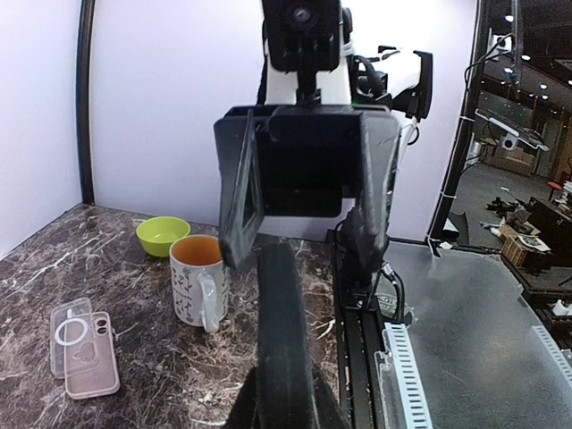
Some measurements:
Going by the hand-eye camera, the hand must shift toward the pink case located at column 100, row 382 down.
Laterally, the flowered mug lies away from the gripper tips by 4.2 in left.
The approach-axis offset between the TCP and the flowered mug is 10.2 in.
Horizontally, the pink case is offset from the gripper to the left.
In the gripper's forward direction, the gap from the tips to the pink case measures 5.2 in.
